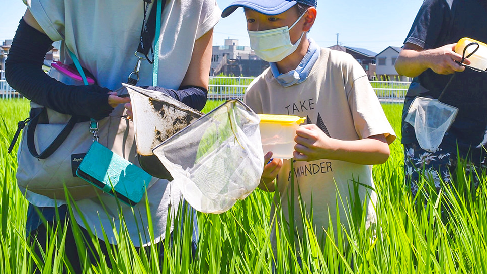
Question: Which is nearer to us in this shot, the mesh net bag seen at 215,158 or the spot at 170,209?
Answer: The mesh net bag seen at 215,158.

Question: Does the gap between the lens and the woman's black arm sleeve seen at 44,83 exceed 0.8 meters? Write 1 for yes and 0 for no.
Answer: 1

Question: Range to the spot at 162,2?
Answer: 184 centimeters.

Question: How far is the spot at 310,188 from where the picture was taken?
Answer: 195 centimeters.

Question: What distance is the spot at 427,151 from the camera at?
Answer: 257 centimeters.

